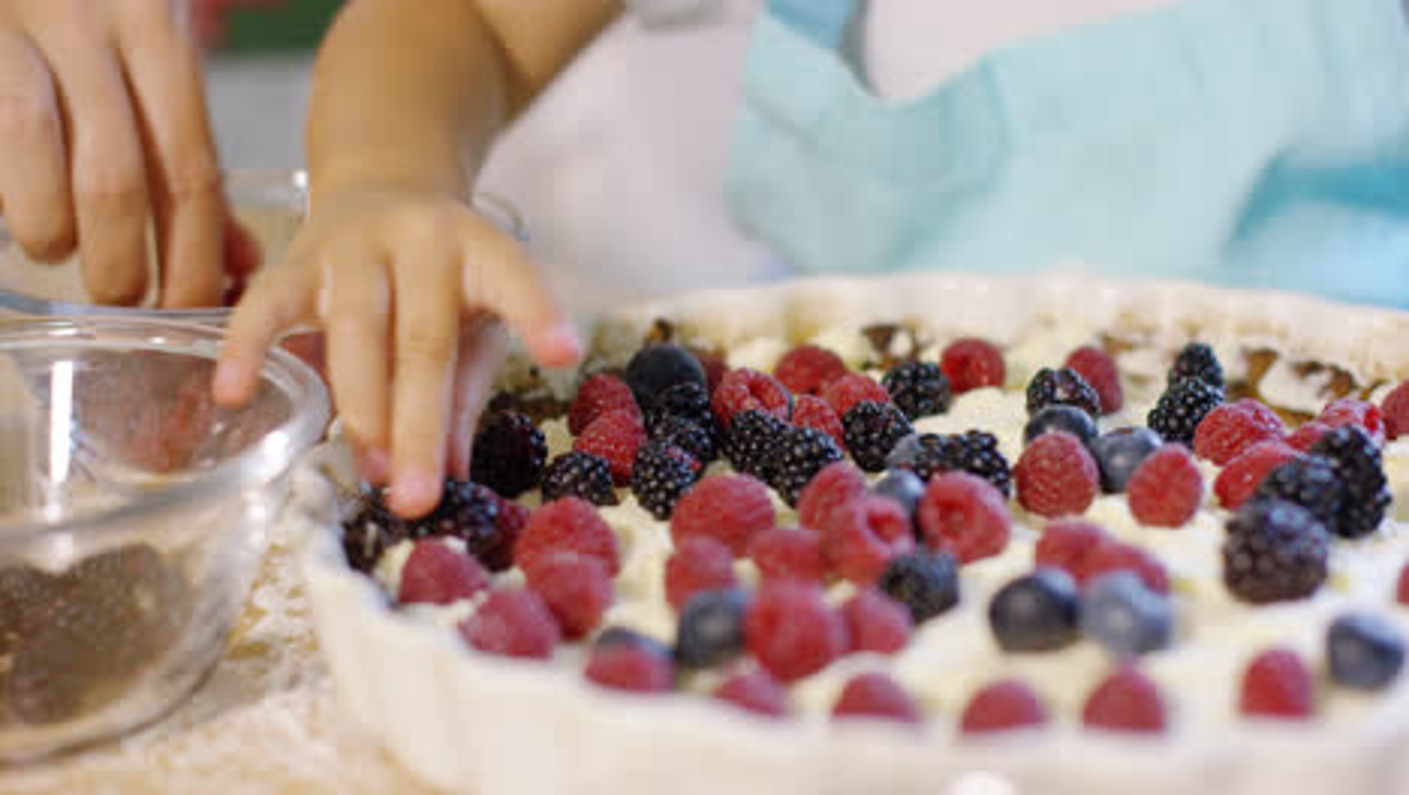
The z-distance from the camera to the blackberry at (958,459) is 16.9 inches.
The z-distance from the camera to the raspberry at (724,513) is 16.2 inches.
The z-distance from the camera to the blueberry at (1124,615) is 14.5 inches.
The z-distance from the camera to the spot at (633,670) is 14.1 inches.
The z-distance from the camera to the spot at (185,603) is 15.2 inches.
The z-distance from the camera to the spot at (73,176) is 19.6 inches.
